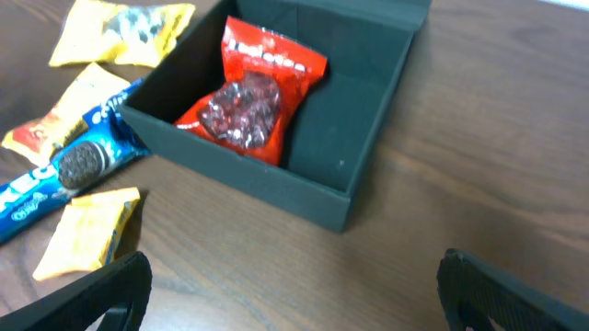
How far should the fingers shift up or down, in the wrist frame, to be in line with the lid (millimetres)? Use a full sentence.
The gripper's vertical error to the lid, expressed in its own frame, is 85 mm up.

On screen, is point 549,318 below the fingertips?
Yes.

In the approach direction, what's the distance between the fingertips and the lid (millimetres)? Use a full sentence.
In the pointing direction, the distance still to close between the jaws and the lid is 249 mm.

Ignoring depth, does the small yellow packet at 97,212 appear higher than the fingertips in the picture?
Yes.

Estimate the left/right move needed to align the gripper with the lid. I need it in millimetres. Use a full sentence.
The sideways correction needed to align the end effector with the lid is 100 mm to the right.

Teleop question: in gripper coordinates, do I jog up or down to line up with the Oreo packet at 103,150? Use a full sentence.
In gripper coordinates, pointing straight at the Oreo packet at 103,150 requires the gripper to move down.

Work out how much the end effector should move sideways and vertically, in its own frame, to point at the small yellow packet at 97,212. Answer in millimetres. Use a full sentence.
The alignment correction needed for the small yellow packet at 97,212 in the tool frame is 166 mm to the left and 71 mm down.

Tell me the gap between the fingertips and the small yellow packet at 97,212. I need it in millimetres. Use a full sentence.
The gap from the gripper tips to the small yellow packet at 97,212 is around 228 mm.

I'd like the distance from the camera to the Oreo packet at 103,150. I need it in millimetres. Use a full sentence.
In this image, the depth of the Oreo packet at 103,150 is roughly 271 mm.

